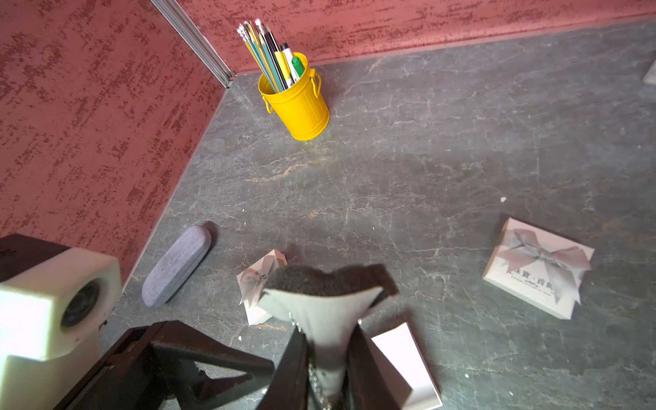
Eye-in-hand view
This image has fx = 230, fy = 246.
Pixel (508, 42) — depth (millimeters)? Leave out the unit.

385

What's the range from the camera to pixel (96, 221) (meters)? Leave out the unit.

0.508

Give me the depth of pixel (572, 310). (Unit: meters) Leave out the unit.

0.224

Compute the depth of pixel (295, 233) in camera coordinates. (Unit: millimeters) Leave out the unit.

396

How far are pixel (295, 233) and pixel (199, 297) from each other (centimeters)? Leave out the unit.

21.2

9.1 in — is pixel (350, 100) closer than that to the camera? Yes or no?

No

